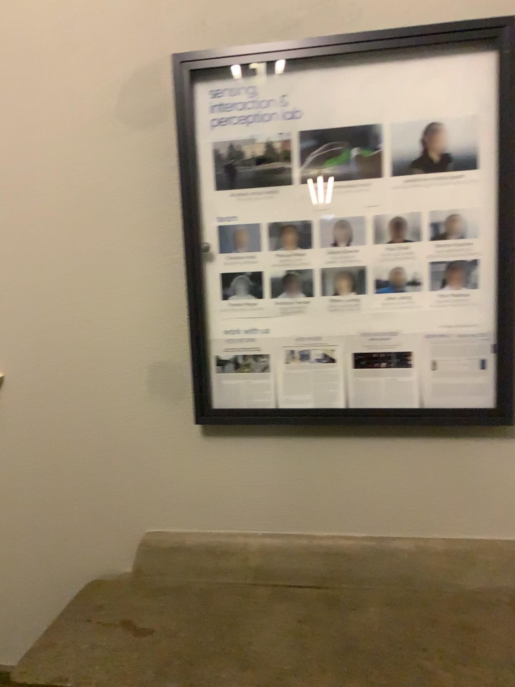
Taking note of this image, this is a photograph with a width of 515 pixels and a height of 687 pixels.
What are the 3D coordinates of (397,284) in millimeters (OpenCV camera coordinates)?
(421, -154, 1703)

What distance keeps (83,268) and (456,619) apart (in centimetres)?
154

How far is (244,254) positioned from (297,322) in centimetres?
27

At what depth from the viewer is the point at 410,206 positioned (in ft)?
5.48

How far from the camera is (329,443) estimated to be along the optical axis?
1.81m

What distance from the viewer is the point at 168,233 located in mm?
1809

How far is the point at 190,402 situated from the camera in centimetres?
186

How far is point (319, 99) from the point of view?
1675 mm

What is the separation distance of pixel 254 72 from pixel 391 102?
412 millimetres

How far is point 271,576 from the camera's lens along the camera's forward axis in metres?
1.82

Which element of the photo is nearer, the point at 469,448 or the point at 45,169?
the point at 469,448

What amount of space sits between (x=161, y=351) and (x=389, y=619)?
1.05m

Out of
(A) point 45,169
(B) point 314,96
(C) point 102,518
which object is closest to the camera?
(B) point 314,96

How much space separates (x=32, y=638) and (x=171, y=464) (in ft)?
2.87

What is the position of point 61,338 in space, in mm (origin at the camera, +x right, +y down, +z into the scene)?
(-657, 7, 1919)

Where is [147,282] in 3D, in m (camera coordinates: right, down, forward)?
(-0.35, -0.18, 1.84)

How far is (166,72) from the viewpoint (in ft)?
5.71

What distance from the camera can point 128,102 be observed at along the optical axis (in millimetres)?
1779

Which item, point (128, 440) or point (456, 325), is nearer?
point (456, 325)

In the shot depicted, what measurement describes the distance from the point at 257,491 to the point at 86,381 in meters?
0.68

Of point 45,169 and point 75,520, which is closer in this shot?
point 45,169

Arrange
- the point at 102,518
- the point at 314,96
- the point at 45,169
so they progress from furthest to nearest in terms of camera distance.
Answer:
the point at 102,518 → the point at 45,169 → the point at 314,96

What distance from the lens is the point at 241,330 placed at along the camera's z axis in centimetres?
181
